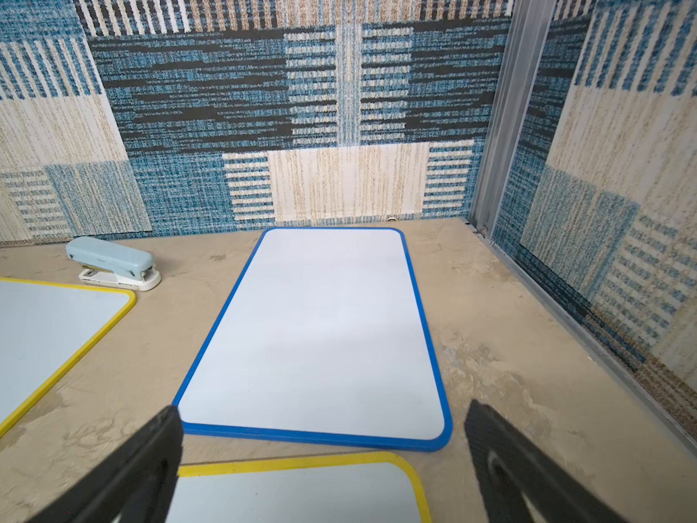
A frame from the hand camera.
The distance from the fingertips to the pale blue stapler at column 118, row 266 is 34.7 cm.
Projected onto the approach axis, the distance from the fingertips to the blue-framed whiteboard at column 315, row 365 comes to 12.9 cm.
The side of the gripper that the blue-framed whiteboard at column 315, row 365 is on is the left.
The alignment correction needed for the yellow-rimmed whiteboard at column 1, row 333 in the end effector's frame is 33.9 cm to the left and 11.2 cm down.
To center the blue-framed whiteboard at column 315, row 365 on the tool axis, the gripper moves 1.2 cm to the left and 10.5 cm down.
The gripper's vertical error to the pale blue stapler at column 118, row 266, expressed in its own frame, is 7.1 cm down.
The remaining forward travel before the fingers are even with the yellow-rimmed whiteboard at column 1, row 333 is 17.4 cm.
